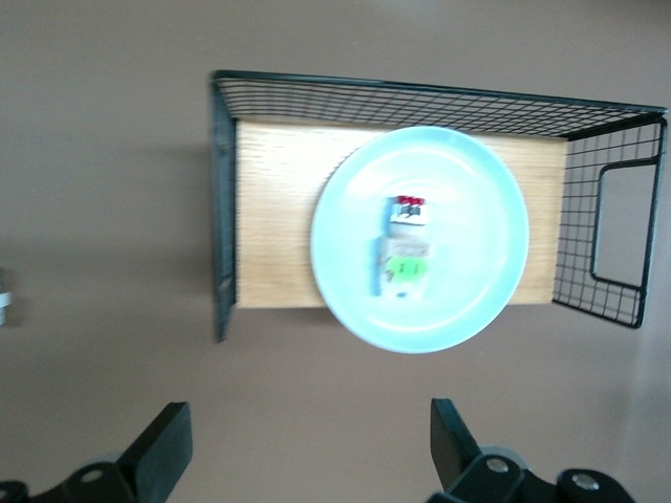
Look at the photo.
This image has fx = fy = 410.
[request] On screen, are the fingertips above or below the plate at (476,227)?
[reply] below
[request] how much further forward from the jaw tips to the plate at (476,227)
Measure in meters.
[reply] 0.190 meters
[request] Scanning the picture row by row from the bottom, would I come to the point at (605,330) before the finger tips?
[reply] no
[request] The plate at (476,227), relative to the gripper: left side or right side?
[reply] right
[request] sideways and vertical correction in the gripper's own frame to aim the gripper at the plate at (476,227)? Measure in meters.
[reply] right by 0.128 meters / up by 0.070 meters
